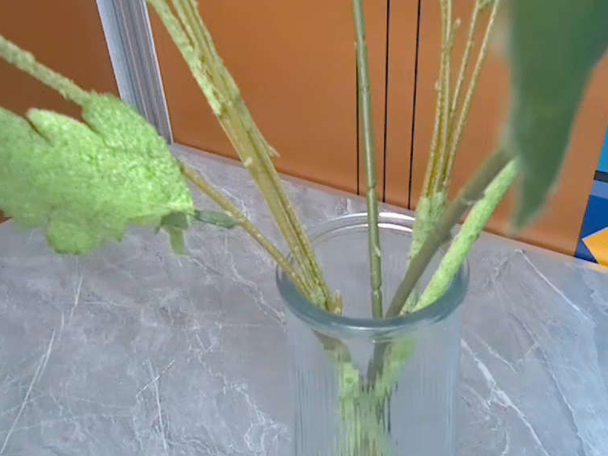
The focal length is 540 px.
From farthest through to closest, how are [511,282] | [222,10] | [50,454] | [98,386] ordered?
1. [222,10]
2. [511,282]
3. [98,386]
4. [50,454]

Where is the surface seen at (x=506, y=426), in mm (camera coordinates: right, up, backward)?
(146, -134, -358)

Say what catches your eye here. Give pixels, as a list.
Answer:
- glass vase [374,446]

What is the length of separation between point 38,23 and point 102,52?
0.280 ft

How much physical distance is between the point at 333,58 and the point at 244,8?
12.8 cm

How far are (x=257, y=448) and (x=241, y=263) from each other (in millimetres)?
216

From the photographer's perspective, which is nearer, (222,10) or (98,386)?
(98,386)

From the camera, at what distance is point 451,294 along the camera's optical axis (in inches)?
6.59

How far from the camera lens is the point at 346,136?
675mm

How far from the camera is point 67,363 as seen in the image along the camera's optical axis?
0.455m

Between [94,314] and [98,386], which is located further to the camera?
[94,314]

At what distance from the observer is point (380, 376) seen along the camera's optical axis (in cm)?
17.8

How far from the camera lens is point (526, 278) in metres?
0.499

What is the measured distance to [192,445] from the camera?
0.376 meters

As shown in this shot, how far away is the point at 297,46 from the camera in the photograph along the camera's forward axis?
664 millimetres

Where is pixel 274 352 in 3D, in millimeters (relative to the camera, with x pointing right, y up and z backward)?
(-21, -97, -445)

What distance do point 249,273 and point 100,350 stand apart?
0.472 ft

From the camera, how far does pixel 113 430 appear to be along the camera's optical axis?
394mm
